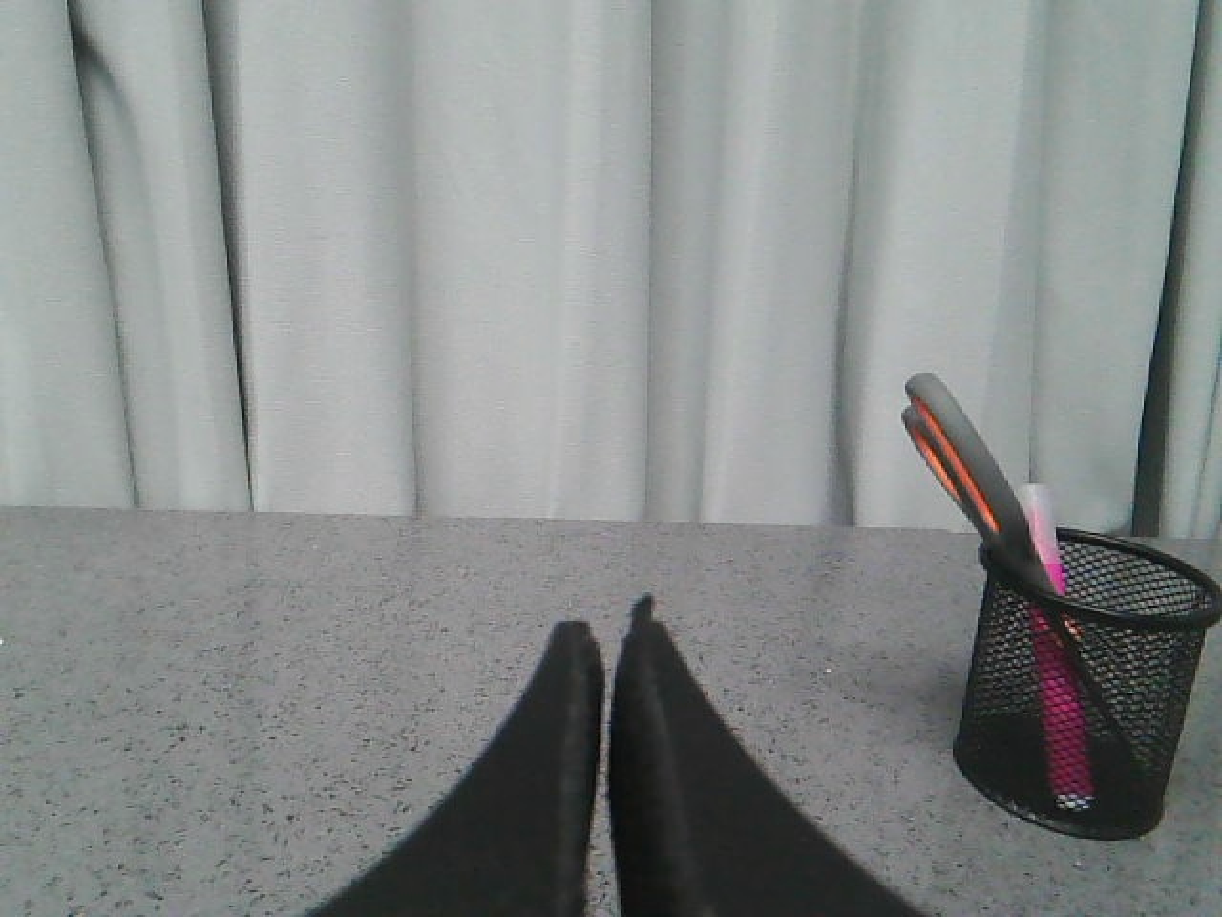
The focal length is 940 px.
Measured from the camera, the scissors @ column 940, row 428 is 35.8 cm away.
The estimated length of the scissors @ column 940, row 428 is 9.6 cm.
